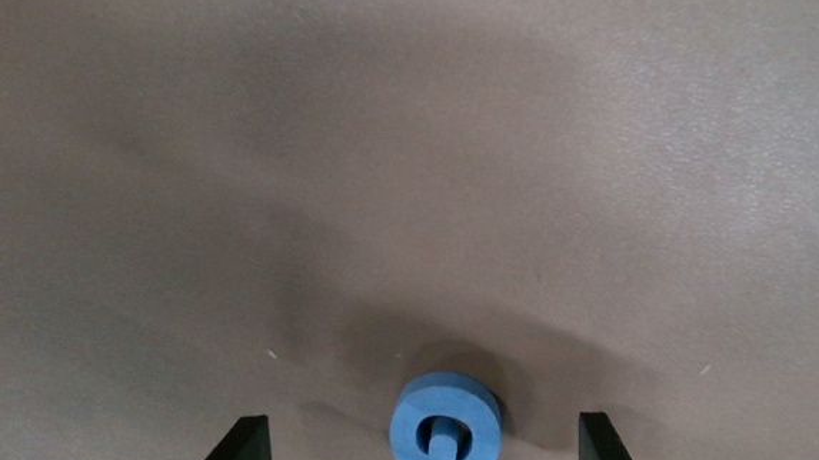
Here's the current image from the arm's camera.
Operator: Estimate how far the blue rounded foam letter at (446, 423) sits to the left or right of the gripper tips. (Unit: cm)
Robot: right 0.7 cm
